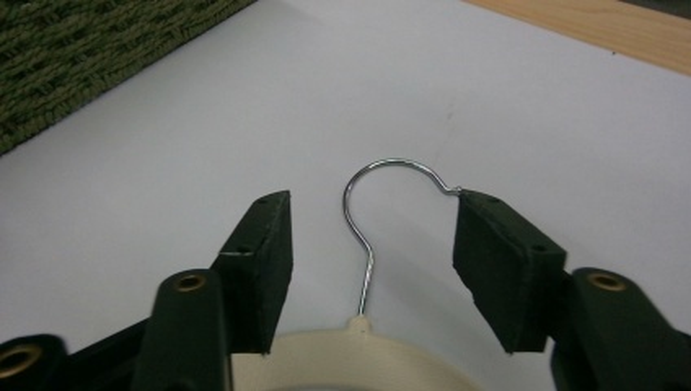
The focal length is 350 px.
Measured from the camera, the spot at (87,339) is 130 mm away.
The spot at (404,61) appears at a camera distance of 208 mm.
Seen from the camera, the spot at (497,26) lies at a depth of 219 mm.
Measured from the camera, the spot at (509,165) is 162 mm away.
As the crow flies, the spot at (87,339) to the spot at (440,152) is 165 mm.
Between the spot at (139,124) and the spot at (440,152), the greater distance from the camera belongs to the spot at (139,124).
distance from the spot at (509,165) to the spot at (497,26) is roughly 109 mm
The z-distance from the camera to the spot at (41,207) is 170 mm.
